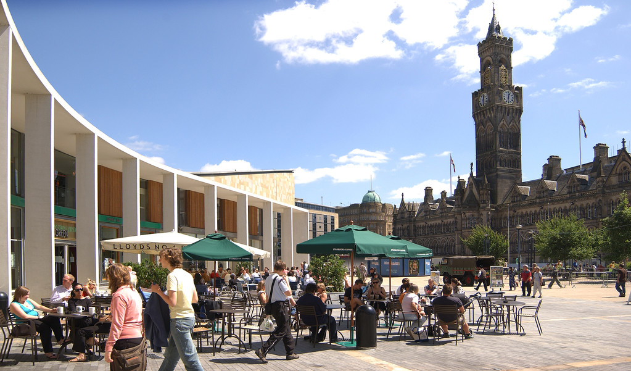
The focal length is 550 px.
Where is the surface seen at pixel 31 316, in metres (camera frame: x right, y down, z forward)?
(-5.02, 2.32, 9.73)

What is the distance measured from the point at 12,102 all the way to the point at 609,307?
23.6 meters

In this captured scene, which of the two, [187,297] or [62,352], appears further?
[62,352]

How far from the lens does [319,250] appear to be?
39.0ft

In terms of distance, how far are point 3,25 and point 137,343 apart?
12.1m

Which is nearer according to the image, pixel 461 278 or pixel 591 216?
pixel 461 278

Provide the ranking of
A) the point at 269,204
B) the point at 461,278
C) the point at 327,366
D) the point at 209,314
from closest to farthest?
the point at 327,366
the point at 209,314
the point at 461,278
the point at 269,204

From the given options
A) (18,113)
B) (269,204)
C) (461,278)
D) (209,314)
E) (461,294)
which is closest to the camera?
(209,314)

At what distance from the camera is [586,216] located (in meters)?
77.2

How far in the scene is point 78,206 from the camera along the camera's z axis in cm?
2302

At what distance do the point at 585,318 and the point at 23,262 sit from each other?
20443mm

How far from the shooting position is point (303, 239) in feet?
191

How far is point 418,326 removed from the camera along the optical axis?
482 inches

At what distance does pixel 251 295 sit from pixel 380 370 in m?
9.35

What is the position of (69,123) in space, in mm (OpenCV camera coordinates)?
(-9793, -2479, 21875)

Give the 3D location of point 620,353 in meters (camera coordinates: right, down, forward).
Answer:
(5.90, 3.25, 10.64)

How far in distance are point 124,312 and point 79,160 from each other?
62.9ft

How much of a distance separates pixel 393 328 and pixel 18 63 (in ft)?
42.6

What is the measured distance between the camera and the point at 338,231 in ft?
41.5

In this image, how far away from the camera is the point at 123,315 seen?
5.84 meters

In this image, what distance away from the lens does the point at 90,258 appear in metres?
22.9

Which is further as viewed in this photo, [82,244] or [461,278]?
[461,278]

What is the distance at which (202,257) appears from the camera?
41.4 feet
